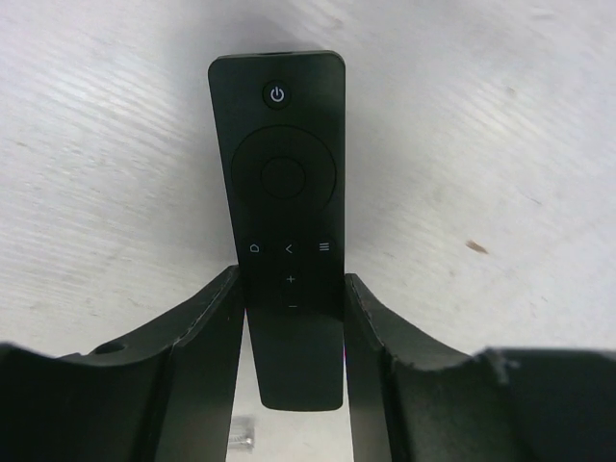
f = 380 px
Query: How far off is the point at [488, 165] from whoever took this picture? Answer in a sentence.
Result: Measured from the camera, the point at [488, 165] is 15.1 cm away.
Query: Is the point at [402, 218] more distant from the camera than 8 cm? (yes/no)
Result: Yes
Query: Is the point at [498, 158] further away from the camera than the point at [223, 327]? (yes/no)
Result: Yes
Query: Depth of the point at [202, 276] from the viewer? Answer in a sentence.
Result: The point at [202, 276] appears at a camera distance of 16.2 cm.
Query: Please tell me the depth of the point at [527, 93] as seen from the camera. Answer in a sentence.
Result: The distance between the lens and the point at [527, 93] is 13.7 cm.
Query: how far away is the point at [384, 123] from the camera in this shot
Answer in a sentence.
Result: Measured from the camera, the point at [384, 123] is 13.6 cm away.
